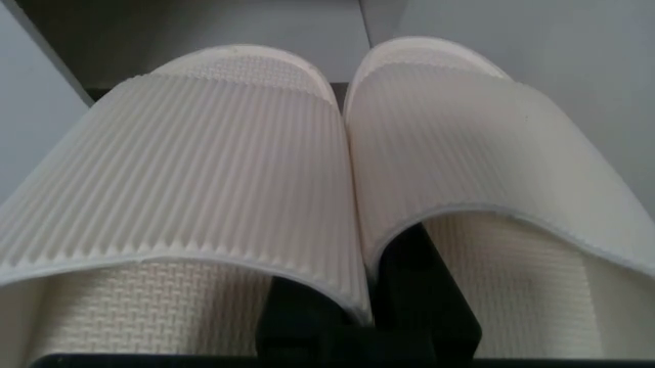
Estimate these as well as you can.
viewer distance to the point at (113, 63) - 13 inches
